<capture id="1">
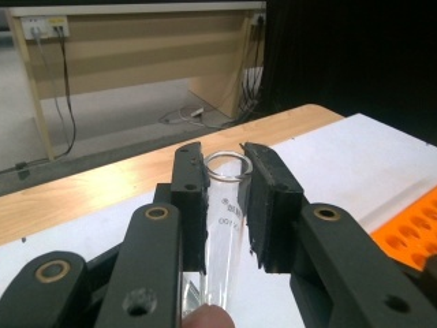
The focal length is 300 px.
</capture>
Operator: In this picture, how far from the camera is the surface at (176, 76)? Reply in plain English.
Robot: It's about 1.64 m away.
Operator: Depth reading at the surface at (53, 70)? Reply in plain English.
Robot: Roughly 1.24 m from the viewpoint.
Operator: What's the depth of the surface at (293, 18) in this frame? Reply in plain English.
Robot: Around 1.30 m.
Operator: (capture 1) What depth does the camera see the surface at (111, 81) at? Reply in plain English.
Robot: Around 1.43 m.
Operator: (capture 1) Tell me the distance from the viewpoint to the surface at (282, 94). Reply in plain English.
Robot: Depth: 1.48 m.
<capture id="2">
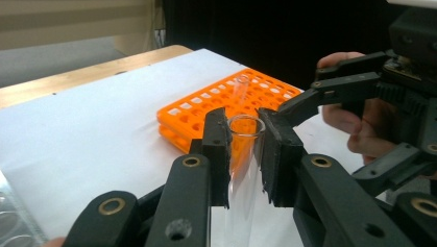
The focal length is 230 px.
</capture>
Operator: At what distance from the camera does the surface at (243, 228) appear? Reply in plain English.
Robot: 0.10 m or so.
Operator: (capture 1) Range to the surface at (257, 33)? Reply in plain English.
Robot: Its depth is about 1.72 m.
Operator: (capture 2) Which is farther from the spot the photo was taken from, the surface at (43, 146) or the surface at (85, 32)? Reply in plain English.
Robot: The surface at (85, 32), it's more distant.
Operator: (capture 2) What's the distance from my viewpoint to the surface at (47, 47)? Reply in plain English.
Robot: Roughly 2.00 m from the viewpoint.
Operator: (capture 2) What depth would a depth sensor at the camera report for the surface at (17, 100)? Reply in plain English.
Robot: The camera is 0.38 m from the surface at (17, 100).
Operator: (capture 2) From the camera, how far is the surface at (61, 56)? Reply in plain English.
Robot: It's roughly 1.90 m from the lens.
